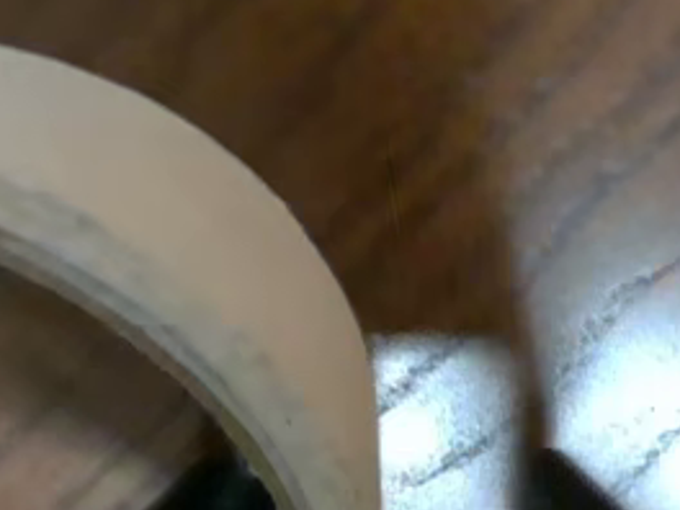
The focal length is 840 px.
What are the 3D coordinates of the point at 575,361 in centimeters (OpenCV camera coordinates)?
(2.6, 1.1, 9.0)

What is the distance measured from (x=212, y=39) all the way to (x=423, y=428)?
48 mm

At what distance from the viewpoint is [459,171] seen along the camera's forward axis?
3.18 inches

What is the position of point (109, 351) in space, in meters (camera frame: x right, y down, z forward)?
(-0.024, 0.010, 0.091)

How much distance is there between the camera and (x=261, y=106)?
0.079 metres

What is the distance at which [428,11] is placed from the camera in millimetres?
74

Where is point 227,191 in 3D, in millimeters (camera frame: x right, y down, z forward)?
(-10, -6, 78)

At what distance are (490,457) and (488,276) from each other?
0.023 meters

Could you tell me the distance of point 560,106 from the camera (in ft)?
0.255

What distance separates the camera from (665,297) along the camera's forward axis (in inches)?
3.40

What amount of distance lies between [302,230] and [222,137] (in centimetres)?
1.2

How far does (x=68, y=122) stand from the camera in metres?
0.071

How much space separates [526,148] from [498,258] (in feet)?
0.040

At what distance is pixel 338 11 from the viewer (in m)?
0.074

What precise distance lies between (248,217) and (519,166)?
27 mm

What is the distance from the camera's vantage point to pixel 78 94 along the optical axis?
2.95 inches

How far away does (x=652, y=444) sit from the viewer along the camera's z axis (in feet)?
0.311
